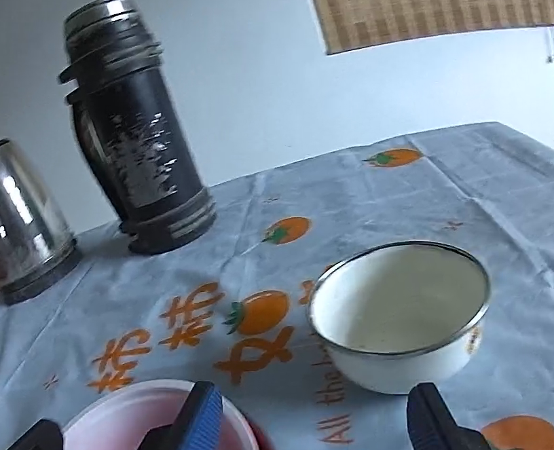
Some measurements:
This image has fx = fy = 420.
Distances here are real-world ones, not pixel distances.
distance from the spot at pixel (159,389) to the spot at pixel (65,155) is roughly 204cm
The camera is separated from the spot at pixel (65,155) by 189cm.
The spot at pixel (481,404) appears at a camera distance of 19cm.
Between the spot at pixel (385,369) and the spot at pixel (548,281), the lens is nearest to the spot at pixel (385,369).
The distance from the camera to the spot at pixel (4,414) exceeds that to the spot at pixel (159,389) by 13cm.
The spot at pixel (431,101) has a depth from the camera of 167cm.
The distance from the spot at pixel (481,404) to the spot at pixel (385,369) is 6cm.
